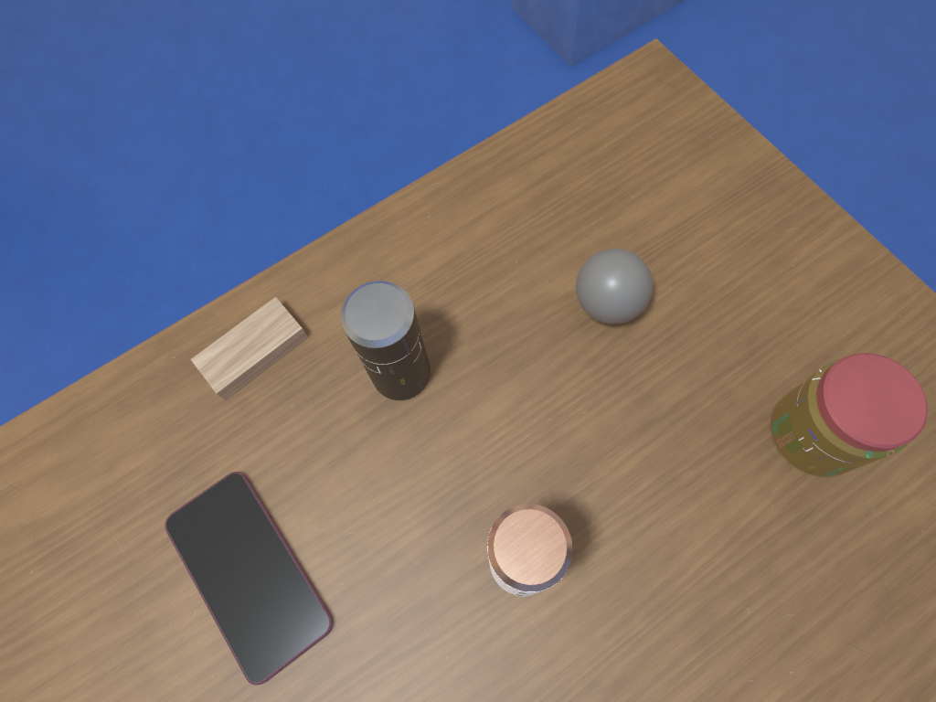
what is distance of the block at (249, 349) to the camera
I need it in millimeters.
Roughly 584mm.
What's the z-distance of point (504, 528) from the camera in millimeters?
Close to 409mm.
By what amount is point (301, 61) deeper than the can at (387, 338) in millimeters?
Around 1069mm, I think.
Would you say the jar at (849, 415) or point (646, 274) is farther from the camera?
My answer is point (646, 274).
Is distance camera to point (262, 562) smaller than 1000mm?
Yes
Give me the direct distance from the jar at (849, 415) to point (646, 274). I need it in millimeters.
About 186mm.
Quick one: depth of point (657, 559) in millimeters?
526mm.
